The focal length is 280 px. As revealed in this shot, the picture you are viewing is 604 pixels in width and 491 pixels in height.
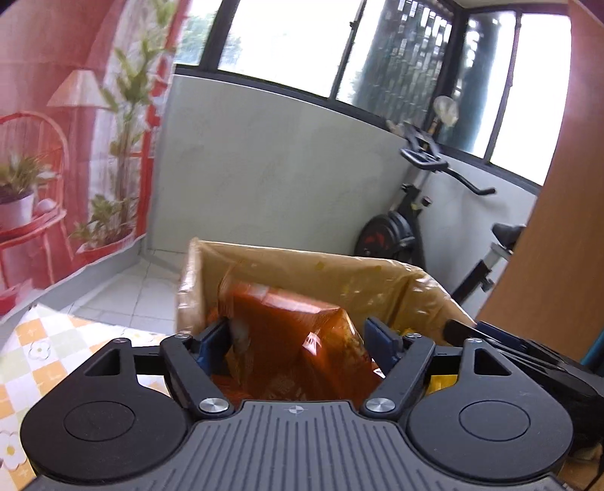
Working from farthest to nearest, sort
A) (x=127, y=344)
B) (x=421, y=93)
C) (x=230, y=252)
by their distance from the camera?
(x=421, y=93), (x=230, y=252), (x=127, y=344)

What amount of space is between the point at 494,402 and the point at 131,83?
119.2 cm

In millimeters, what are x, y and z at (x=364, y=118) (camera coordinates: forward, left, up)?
(1542, -399, 847)

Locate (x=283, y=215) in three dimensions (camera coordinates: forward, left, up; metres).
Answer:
(1.619, 0.091, 0.241)

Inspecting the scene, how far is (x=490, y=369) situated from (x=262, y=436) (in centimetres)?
7.5

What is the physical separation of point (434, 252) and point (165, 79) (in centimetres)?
160.1

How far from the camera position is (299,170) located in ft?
4.98

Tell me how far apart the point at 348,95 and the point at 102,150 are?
4.596ft

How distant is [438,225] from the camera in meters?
1.44

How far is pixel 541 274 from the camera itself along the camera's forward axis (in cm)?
43.3

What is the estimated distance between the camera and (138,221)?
3.724 feet

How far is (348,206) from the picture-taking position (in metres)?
1.69

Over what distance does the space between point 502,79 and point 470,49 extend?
438 mm

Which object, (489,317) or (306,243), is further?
(306,243)

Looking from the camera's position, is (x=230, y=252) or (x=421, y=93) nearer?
(x=230, y=252)

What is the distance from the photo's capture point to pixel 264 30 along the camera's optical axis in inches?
47.66

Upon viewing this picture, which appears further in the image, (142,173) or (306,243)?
(306,243)

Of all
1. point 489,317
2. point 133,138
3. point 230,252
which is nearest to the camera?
point 230,252

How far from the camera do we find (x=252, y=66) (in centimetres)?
131.0

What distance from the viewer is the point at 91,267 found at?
3.047ft

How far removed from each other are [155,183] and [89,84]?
0.78m

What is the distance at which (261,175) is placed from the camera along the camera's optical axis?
147.8cm

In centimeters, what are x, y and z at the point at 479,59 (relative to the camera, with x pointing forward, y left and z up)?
(126.0, -122.7, 135.2)
